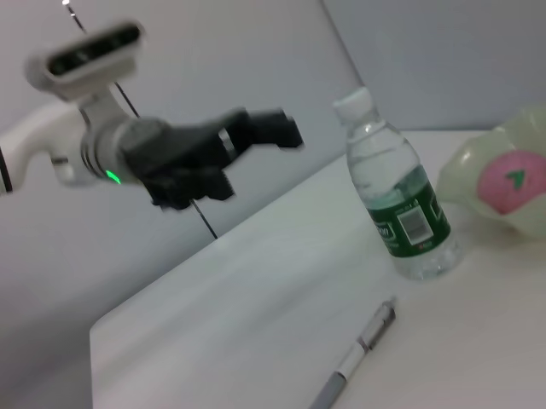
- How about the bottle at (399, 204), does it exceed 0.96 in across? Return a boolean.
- true
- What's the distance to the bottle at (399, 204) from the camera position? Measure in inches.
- 17.0 in
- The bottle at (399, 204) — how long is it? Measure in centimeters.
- 17.4 cm
